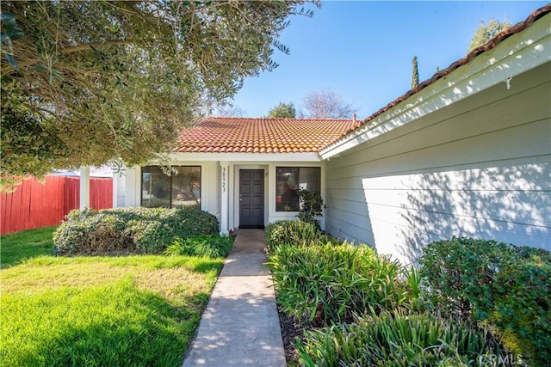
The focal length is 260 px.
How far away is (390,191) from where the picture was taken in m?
5.12

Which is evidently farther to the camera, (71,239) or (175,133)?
(71,239)

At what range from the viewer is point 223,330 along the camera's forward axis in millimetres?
3359

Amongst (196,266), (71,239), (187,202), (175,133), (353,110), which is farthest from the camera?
(353,110)

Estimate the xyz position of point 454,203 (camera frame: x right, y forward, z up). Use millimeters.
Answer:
(2453, 3570, -272)

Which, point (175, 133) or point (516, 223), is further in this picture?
point (175, 133)

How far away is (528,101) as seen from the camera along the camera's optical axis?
261 cm

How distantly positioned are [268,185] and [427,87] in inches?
309

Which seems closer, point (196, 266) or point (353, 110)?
point (196, 266)

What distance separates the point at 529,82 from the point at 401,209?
264 centimetres

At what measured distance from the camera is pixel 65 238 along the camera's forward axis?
6.96 meters

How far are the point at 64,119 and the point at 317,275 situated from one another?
4048 mm

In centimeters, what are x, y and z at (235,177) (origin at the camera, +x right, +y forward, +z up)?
(-164, 1065, 25)

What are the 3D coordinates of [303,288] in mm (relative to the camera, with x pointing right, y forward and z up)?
(399, 3705, -1497)

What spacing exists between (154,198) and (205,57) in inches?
279

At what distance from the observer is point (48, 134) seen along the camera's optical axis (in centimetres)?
343

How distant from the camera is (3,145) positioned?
2.84 m

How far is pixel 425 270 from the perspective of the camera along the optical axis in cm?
251

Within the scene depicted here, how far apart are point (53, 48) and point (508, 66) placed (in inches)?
153

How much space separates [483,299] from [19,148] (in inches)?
191

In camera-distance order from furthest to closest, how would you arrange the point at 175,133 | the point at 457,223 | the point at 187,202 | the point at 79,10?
the point at 187,202 > the point at 175,133 > the point at 457,223 > the point at 79,10

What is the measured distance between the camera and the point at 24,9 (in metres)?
2.12

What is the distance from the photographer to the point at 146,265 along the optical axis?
19.3 feet
